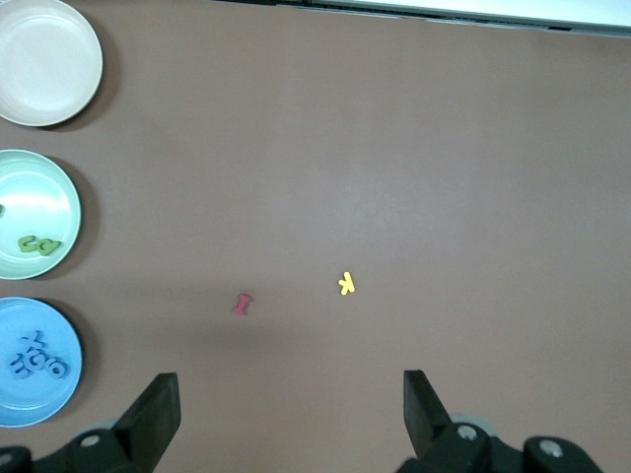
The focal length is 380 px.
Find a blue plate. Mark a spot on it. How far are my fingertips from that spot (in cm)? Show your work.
Where the fingertips would meet: pixel (292, 376), depth ≈ 16.4 cm
Blue plate: pixel (40, 347), depth ≈ 59.5 cm
Ahead = object depth - fingertip depth = 59.5 - 16.4 = 43.1 cm
Right of the fingertips ≈ -42.5 cm
Down from the fingertips ≈ 11.2 cm
Distance = √(ahead² + right² + down²) = √(43.1² + (-42.5)² + 11.2²) = 61.6 cm
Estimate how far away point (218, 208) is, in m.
0.609
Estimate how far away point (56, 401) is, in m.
0.585
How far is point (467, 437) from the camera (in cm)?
10.1
